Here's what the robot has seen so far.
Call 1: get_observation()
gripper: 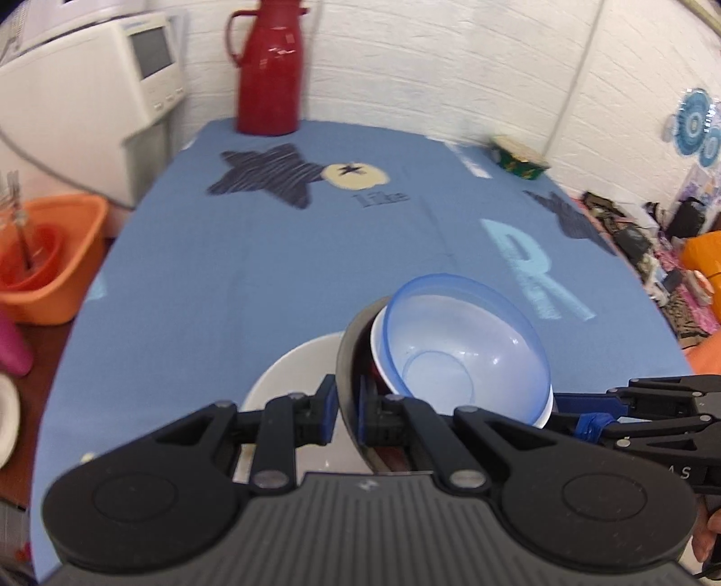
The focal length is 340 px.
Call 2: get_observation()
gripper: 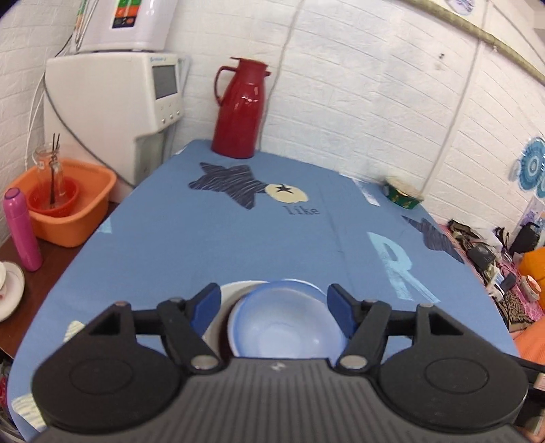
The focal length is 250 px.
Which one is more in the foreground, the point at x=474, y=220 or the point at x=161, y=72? the point at x=161, y=72
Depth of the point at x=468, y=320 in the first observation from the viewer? 18.7 cm
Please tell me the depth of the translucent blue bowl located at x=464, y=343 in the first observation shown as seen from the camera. 18.6 cm
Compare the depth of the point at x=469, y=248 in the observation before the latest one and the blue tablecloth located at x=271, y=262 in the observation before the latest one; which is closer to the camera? the blue tablecloth located at x=271, y=262 in the observation before the latest one
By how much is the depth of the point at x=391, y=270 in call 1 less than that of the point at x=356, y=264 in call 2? 7.6 cm
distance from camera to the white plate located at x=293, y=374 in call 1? 21.7 cm
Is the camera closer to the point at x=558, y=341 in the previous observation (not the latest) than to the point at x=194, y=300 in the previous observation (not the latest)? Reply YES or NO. NO
